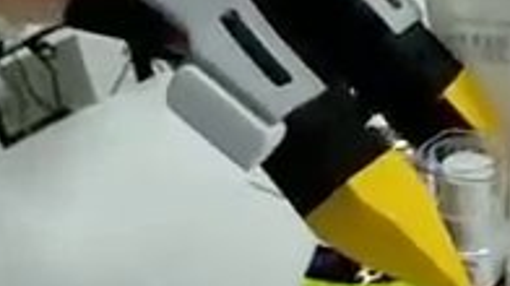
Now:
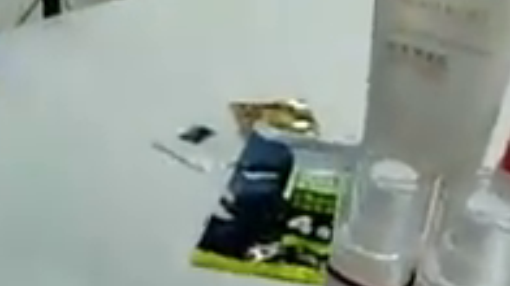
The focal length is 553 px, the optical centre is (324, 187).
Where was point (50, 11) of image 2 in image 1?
[143, 75]
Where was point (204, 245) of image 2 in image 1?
[311, 274]
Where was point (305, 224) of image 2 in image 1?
hidden
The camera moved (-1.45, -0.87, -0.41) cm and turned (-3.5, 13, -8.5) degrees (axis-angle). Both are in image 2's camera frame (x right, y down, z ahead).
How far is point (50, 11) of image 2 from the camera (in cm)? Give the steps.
Match in image 1: (143, 75)
Lens distortion: too large to triangulate
Depth by eye ≈ 84.6 cm
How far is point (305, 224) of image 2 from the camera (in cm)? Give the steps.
Match in image 1: hidden, so can't triangulate
Depth by eye ≈ 33.1 cm
